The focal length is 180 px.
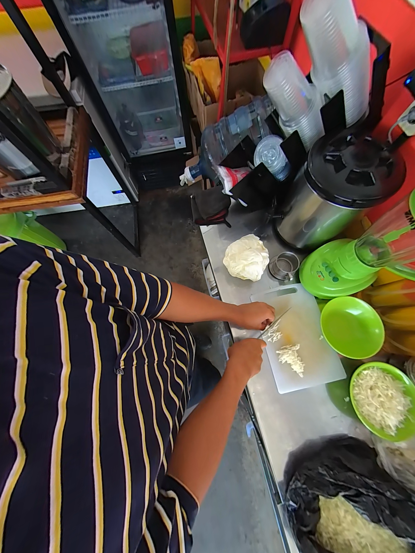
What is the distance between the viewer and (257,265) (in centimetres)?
54.9

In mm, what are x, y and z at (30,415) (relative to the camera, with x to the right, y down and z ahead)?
(-148, 116, 149)

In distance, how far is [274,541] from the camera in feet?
3.20

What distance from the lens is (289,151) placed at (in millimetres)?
491

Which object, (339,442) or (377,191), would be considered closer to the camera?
(377,191)

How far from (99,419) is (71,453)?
0.03m

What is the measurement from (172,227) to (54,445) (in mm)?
1552

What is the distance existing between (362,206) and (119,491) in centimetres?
62.4

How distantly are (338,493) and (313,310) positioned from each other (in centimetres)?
41.8

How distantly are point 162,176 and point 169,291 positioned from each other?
1.53m

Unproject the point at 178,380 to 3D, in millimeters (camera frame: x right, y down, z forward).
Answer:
(-58, 208, 354)

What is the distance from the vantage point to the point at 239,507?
1010 millimetres

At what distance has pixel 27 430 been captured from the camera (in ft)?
0.47

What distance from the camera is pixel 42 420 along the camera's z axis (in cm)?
15.3

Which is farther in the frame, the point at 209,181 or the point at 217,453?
the point at 209,181

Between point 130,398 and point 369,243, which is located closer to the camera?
point 130,398

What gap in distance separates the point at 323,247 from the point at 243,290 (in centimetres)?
28.6

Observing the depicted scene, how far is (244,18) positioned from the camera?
0.70 meters

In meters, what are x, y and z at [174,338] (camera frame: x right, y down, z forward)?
(-0.078, 0.146, 0.414)

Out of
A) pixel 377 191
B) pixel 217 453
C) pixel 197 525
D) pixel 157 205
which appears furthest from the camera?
pixel 157 205

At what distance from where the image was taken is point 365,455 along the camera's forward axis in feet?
1.46

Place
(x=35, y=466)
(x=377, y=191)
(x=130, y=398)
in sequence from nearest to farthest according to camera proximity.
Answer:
(x=35, y=466)
(x=130, y=398)
(x=377, y=191)

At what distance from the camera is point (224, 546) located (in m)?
0.96
